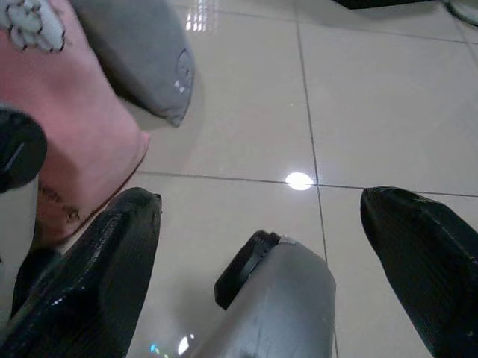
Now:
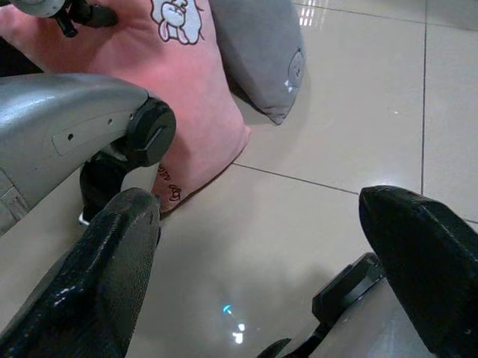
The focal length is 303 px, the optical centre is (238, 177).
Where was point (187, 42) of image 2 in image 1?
[51, 49]
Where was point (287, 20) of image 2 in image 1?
[165, 21]
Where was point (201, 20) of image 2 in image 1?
[63, 24]
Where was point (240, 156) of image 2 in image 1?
[142, 163]
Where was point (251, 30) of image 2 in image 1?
[128, 32]
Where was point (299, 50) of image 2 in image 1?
[185, 50]
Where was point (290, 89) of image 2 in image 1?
[182, 89]
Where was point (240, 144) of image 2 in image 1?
[139, 151]
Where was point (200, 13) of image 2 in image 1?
[60, 15]
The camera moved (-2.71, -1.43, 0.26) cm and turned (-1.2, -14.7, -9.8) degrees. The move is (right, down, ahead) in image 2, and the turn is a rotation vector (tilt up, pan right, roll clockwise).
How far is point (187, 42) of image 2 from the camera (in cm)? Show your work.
In image 1: (51, 49)
Lens distortion: small
Corrected for the turn = (51, 49) rotated by (1.2, 14.7, 9.8) degrees = (166, 34)
Disparity in x = 166 − 187 = -21 px
Pixels from centre = 166 − 238 = -72 px
Depth = (focal length × move right − pixels from centre × move ahead) ÷ disparity = (303 × (-2.71) − (-72) × 0.26) ÷ (-21) = (-821.13 − (-18.72)) ÷ (-21) = -802.41 ÷ (-21) = 38.2 cm
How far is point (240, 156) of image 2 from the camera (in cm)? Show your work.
In image 1: (142, 163)
Lens distortion: small
Corrected for the turn = (142, 163) rotated by (1.2, 14.7, 9.8) degrees = (226, 148)
Disparity in x = 226 − 240 = -14 px
Pixels from centre = 226 − 238 = -12 px
Depth = (focal length × move right − pixels from centre × move ahead) ÷ disparity = (303 × (-2.71) − (-12) × 0.26) ÷ (-14) = (-821.13 − (-3.12)) ÷ (-14) = -818.01 ÷ (-14) = 58.4 cm
